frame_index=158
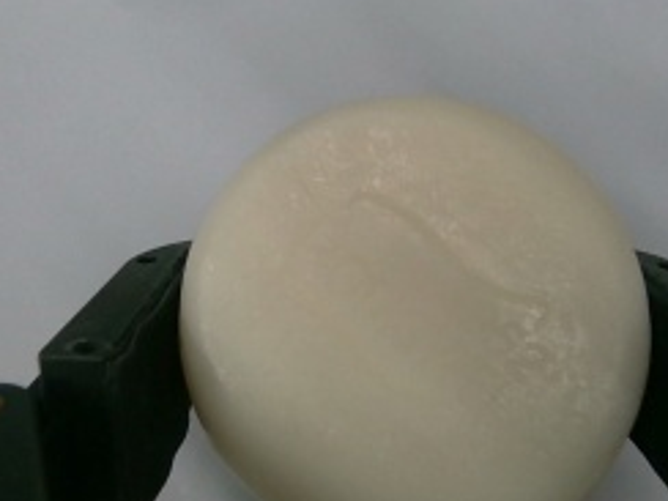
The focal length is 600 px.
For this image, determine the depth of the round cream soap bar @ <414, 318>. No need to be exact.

7 cm.

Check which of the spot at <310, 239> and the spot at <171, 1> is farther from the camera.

The spot at <171, 1>.

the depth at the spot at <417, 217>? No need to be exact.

7 cm.

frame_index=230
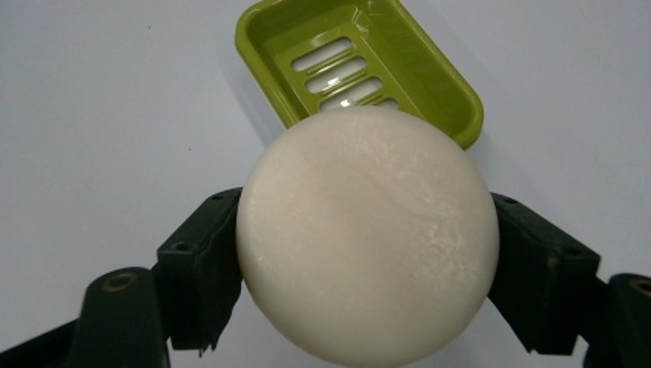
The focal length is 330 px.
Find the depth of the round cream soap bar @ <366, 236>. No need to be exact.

7 cm.

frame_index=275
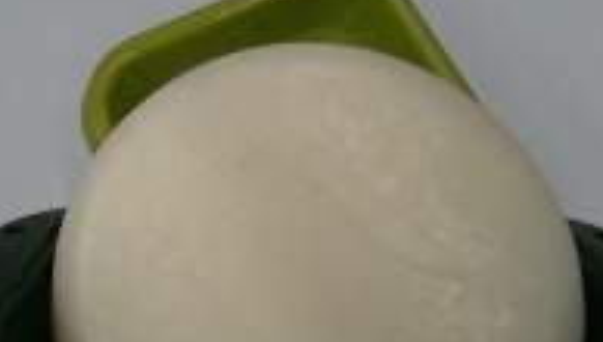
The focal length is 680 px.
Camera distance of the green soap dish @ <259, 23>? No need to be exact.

19 cm.

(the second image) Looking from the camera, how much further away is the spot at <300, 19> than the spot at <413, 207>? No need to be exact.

13 cm.

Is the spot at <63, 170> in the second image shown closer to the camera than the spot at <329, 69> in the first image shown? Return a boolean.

False

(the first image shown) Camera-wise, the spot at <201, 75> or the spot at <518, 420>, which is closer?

The spot at <518, 420>.

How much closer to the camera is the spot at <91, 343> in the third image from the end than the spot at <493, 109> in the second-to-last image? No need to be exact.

14 cm.

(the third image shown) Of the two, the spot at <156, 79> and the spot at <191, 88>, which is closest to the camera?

The spot at <191, 88>.

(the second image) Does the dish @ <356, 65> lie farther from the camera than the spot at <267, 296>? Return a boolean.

True

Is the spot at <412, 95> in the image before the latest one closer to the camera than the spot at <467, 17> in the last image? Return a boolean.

True

